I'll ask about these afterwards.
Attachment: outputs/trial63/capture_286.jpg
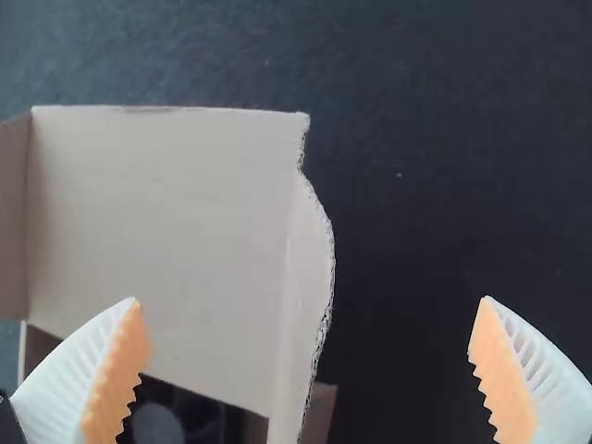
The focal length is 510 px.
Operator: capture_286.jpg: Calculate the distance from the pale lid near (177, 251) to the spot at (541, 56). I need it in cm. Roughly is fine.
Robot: 26 cm
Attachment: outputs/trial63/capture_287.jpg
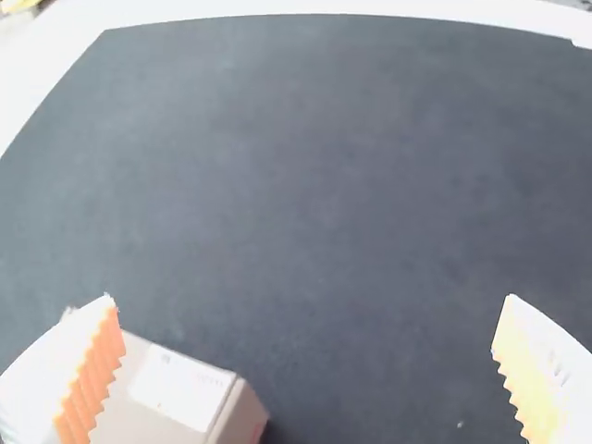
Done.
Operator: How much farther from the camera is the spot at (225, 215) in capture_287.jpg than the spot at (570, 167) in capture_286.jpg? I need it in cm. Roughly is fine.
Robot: 29 cm
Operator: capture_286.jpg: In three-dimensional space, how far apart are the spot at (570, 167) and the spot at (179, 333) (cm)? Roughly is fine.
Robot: 24 cm
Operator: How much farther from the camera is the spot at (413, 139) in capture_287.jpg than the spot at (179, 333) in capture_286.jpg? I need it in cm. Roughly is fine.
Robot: 38 cm
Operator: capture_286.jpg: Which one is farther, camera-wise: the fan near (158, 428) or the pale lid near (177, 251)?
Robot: The fan
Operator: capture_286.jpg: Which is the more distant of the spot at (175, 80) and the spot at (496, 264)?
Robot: The spot at (175, 80)
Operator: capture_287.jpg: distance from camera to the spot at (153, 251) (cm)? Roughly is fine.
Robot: 54 cm
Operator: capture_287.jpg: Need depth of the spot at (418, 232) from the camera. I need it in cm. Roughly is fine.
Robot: 51 cm
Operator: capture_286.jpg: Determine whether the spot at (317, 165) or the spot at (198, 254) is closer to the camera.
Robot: The spot at (198, 254)
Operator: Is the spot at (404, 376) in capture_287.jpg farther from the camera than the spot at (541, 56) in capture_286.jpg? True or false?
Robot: True
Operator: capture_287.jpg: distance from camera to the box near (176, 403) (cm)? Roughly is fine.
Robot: 33 cm
